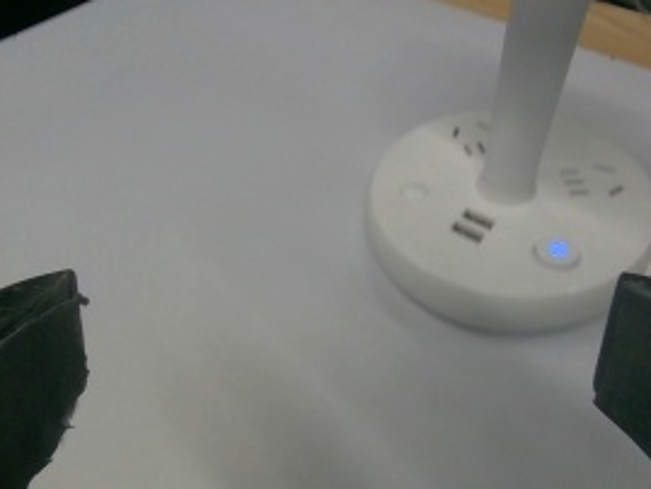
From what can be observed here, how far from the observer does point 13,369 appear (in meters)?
0.064

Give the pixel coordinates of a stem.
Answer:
(533, 81)

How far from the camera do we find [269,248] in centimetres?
26.0

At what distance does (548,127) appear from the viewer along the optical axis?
0.659 ft

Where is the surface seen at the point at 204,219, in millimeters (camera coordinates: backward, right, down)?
(-277, -65, -13)

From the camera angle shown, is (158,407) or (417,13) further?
(417,13)

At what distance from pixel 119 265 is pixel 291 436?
0.421 ft

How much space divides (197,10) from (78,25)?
10.7cm

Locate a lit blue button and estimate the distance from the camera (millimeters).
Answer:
[557, 248], 207 millimeters

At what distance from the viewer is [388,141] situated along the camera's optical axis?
305 millimetres

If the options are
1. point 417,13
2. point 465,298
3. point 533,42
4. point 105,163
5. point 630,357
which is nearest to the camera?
point 630,357

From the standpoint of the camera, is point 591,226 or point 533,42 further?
point 591,226

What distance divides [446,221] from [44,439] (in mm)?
180

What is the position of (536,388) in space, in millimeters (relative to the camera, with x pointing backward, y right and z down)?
(-203, 79, 55)

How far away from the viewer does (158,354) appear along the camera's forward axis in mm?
225

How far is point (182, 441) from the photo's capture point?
19.8 centimetres

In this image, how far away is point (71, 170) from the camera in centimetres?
31.6

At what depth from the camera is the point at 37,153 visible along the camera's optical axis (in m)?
0.330

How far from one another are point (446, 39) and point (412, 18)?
0.041 meters
